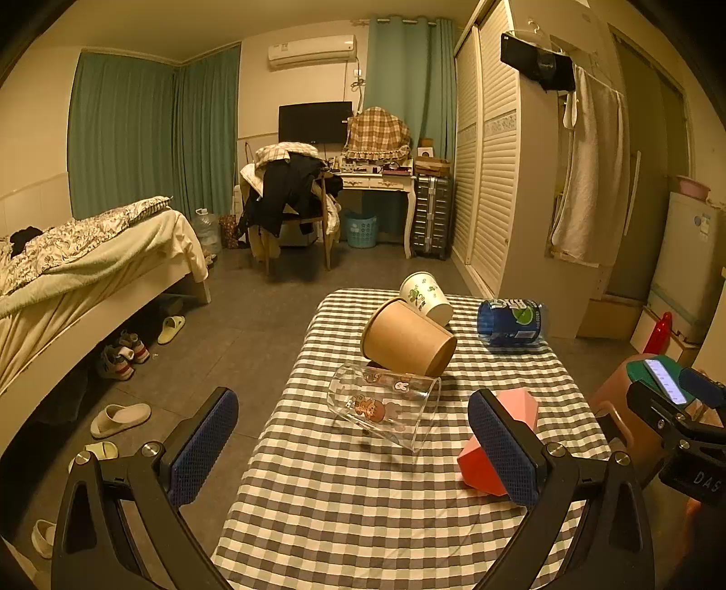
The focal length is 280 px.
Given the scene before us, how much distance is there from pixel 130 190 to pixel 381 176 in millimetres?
2649

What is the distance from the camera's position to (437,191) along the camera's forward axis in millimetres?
2093

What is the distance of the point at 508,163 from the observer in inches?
45.50

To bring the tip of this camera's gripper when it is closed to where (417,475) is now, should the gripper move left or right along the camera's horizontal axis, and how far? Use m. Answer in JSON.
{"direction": "right", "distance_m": 0.060}

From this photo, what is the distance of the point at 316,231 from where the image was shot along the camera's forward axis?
247.5 cm

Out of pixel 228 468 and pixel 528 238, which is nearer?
pixel 228 468

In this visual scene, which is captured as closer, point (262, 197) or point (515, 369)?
point (515, 369)

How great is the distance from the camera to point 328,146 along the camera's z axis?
2395mm

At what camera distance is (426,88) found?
1964 mm

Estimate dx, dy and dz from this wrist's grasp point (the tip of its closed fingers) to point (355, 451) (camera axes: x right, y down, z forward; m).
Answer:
(0.003, 0.101, 0.115)

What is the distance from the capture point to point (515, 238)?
1.104 meters

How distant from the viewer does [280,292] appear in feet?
5.777

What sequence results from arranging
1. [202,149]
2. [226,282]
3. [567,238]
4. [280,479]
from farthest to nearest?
[202,149], [226,282], [567,238], [280,479]

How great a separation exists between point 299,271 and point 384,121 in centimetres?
161.9

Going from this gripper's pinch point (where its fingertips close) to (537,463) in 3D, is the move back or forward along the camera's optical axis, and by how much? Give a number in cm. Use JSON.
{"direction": "back", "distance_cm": 7.2}

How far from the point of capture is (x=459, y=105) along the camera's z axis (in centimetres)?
191.3

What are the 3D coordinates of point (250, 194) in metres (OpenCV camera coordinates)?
(-0.688, -0.778, 1.672)

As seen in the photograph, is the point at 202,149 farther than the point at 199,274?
Yes

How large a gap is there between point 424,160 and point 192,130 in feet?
9.160

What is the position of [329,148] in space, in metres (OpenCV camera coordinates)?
(-0.227, -1.595, 2.406)

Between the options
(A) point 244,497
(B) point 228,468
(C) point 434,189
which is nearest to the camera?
(A) point 244,497

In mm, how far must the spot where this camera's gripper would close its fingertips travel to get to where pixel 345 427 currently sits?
167

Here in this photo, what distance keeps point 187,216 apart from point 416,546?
151.32 inches

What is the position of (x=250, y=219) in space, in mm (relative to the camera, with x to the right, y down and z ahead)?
(-709, -629, 1772)

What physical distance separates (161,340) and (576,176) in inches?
87.02

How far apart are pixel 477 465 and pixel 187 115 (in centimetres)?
399.9

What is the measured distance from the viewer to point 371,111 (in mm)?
2154
